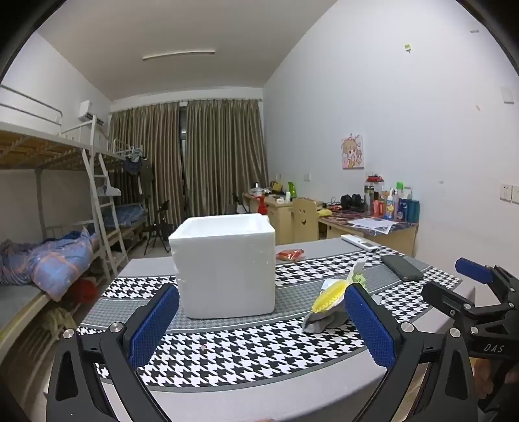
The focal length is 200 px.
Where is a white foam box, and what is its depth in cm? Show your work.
Position in the image: (225, 264)
Edge pixels: (174, 270), (275, 262)
Apparent size = √((275 - 174)² + (270 - 262)²) = 101 px
Actual size ≈ 16.8 cm
Distance = focal length · actual size / apparent size = 200 · 16.8 / 101 = 33.3 cm
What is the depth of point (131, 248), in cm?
281.9
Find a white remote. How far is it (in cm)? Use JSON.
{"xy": [357, 242], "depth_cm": 67.9}
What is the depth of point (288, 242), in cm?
213.0
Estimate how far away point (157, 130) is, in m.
3.265
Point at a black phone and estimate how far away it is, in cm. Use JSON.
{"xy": [402, 267], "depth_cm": 45.1}
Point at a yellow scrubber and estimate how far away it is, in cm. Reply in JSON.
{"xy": [328, 296], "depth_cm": 27.2}
